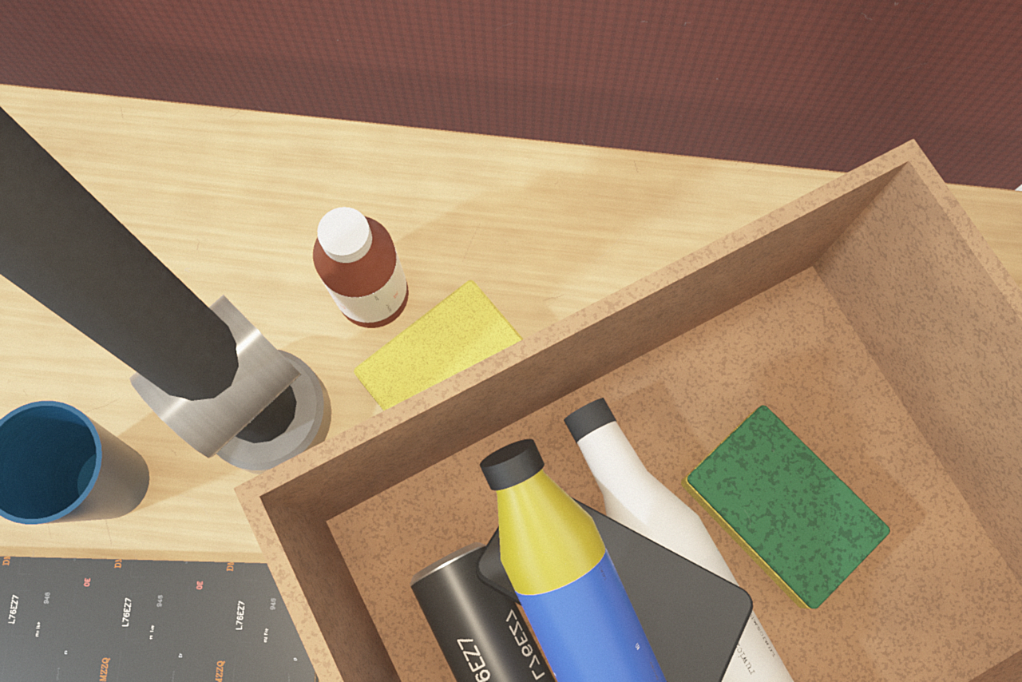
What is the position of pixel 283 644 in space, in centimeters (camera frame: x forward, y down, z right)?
(58.2, 19.1, -14.3)

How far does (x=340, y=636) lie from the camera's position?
0.475 metres

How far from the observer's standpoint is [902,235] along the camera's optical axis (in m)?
0.537

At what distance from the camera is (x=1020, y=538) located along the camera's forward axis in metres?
0.576

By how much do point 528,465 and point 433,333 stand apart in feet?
0.622

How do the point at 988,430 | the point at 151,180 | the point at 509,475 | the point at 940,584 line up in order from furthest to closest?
the point at 151,180 → the point at 940,584 → the point at 988,430 → the point at 509,475

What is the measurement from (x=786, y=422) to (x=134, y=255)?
0.429 meters

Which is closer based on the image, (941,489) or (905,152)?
(905,152)

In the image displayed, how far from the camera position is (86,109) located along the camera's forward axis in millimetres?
697

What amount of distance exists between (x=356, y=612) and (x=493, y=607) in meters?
0.082

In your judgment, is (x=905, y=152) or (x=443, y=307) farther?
(x=443, y=307)

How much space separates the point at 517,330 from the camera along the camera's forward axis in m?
0.651

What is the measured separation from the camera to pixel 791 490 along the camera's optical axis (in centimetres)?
59.0

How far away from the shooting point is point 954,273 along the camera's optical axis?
0.508 m

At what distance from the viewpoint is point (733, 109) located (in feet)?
3.116

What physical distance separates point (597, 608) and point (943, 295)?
0.268 metres

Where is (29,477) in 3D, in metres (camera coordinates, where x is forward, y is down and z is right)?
(0.570, 0.084, -0.295)
